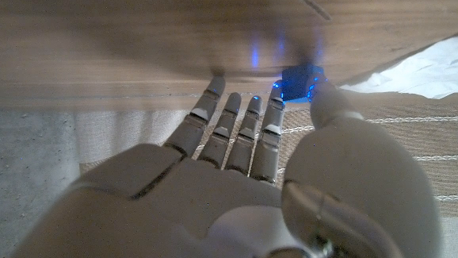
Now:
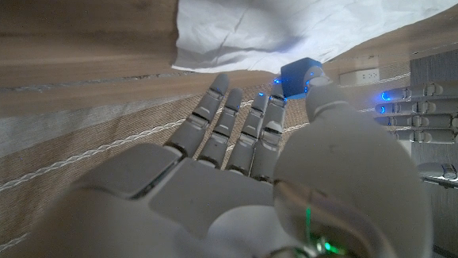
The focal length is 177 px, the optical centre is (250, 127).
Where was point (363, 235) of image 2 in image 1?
on the gripper
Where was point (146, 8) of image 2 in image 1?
[395, 51]
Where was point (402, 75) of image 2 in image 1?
out of view
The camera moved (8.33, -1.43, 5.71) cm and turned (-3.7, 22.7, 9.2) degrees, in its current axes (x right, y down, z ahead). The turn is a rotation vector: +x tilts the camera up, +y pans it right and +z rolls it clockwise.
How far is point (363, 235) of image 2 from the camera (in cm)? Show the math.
Same point in image 1: it moves with the camera, so can't triangulate
Depth by eye ≈ 4.7 cm
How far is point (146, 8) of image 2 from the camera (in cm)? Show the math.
Same point in image 1: (395, 51)
Lens distortion: small, but non-square pixels can throw off triangulation
Depth by eye ≈ 8.3 cm
